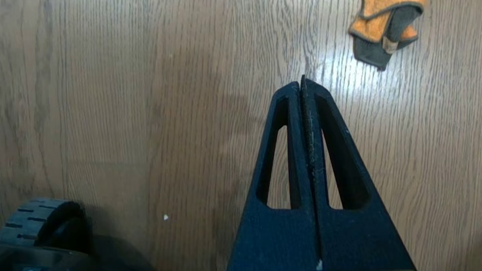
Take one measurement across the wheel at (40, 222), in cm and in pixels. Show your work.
Real size ≈ 11.8 cm
Edges: (8, 219), (90, 227)
Size in the image = √((90 - 8)² + (227 - 219)²) = 82 px
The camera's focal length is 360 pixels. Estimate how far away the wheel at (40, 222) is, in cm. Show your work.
Distance from the camera = focal length × real size / size in the image = 360 × 11.8 / 82 = 51.8 cm
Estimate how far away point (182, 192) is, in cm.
56.4
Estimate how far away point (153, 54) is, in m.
0.55
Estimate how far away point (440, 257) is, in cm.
56.0
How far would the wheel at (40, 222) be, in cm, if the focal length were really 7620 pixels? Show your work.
Distance from the camera = focal length × real size / size in the image = 7620 × 11.8 / 82 = 1096.5 cm
